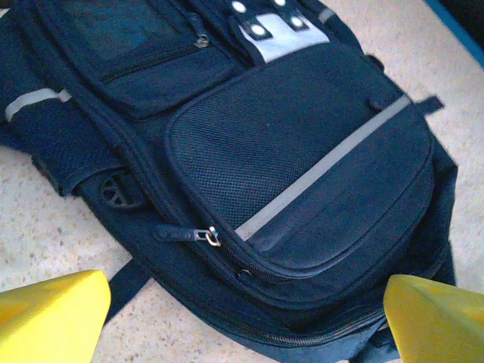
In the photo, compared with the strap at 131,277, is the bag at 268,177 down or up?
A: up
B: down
A
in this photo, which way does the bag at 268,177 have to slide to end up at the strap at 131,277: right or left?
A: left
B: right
A
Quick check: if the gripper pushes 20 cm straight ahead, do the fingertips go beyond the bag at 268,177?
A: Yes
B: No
A
